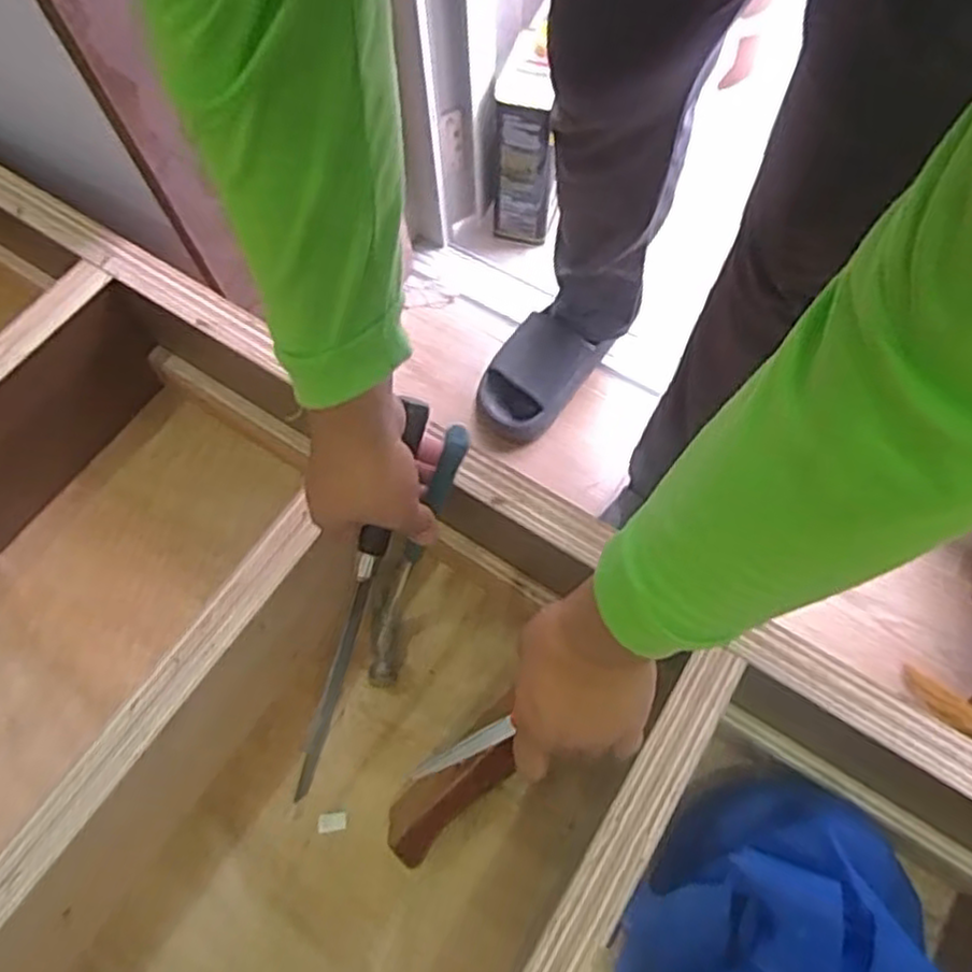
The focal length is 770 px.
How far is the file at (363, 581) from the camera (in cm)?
54.5
